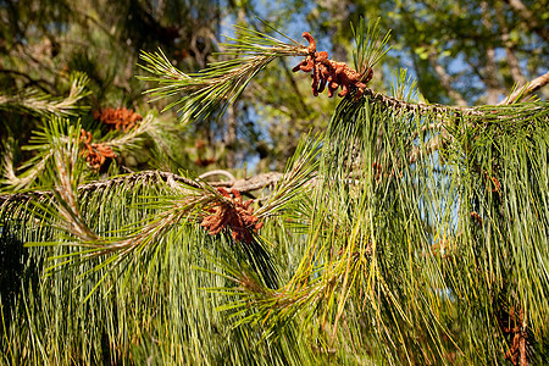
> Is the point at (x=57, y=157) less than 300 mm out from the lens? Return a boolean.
False
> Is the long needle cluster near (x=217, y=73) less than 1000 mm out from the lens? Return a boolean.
True
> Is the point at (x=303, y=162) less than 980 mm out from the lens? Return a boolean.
True
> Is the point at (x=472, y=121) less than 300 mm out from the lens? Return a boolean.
False
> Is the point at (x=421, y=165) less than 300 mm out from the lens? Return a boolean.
False
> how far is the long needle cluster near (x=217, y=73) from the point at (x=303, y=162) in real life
Straight line: 12.4 cm.
